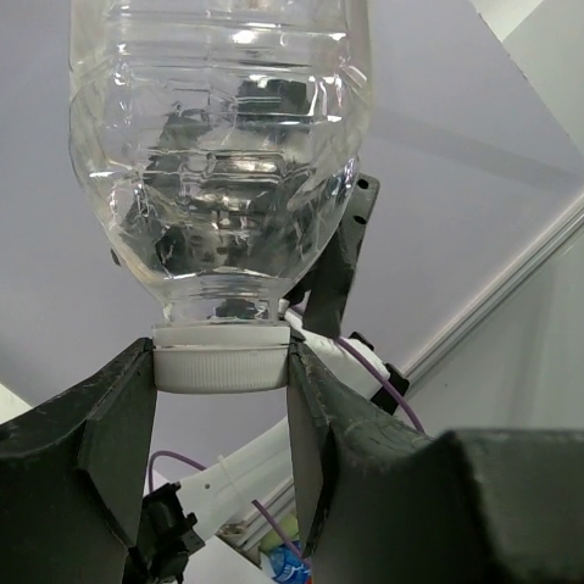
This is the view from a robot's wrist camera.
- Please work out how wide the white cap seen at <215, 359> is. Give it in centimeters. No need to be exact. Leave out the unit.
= 2
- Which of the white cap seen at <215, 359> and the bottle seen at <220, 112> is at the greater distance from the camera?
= white cap
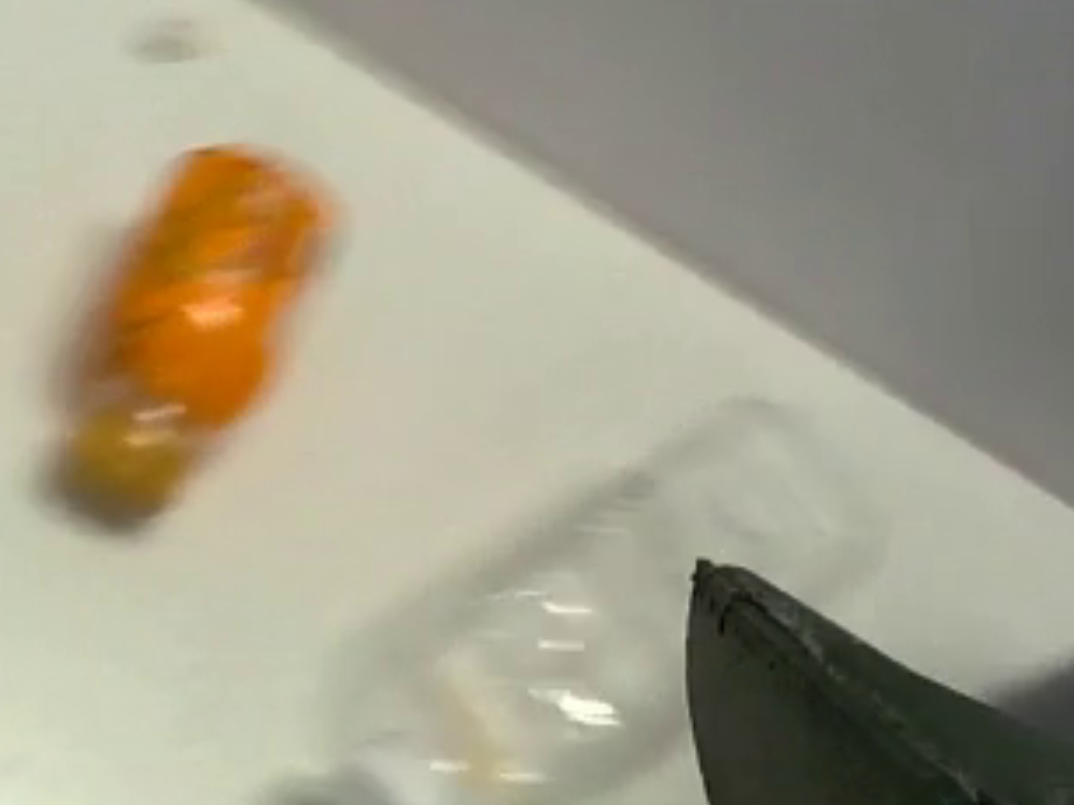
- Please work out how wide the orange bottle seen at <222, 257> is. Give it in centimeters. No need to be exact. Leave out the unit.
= 6
